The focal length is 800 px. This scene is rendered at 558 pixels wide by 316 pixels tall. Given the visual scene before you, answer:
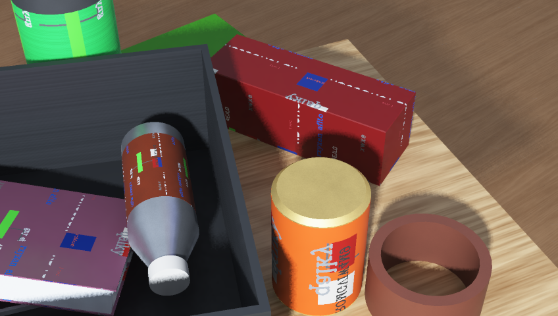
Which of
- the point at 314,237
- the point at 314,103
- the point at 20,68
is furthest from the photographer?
the point at 314,103

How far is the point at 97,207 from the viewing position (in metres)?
0.678

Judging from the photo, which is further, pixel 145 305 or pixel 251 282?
pixel 145 305

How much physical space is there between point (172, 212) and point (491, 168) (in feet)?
5.268

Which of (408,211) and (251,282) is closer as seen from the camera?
(251,282)

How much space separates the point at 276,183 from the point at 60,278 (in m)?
0.169

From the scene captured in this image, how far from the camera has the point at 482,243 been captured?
633 millimetres

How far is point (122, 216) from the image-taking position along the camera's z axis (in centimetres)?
67.0

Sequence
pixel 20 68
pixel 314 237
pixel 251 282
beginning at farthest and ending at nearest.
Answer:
pixel 20 68, pixel 314 237, pixel 251 282

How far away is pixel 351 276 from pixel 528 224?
143.2cm

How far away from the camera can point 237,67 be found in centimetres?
78.0

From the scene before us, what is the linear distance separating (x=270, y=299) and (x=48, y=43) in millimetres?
296

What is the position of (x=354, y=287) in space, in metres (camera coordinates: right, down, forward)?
(0.059, 0.101, 0.630)

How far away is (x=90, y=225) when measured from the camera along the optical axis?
25.51 inches

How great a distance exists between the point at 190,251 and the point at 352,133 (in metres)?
0.198

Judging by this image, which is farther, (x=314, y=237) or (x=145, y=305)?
(x=145, y=305)

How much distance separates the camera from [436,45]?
2.515m

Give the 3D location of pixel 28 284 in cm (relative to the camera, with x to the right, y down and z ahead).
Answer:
(-17.7, 8.9, 56.8)

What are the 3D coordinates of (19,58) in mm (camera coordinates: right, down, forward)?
(-796, -303, 2463)

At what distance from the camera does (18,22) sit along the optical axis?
2.329ft

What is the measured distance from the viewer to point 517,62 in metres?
2.443

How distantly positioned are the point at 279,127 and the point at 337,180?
18.6cm

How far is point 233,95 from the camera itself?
30.67 inches
